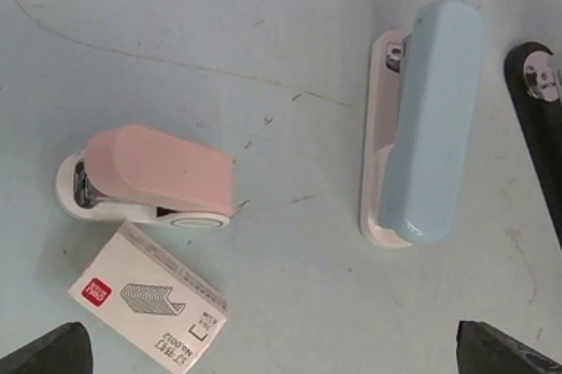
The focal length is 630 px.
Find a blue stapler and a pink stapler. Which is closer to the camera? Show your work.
Blue stapler: at (425, 61), depth ≈ 26.2 cm
Pink stapler: at (149, 178), depth ≈ 20.9 cm
Comparison: 20.9 < 26.2
Answer: pink stapler
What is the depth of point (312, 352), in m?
0.280
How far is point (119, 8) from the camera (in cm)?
26.3
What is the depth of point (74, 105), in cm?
25.1
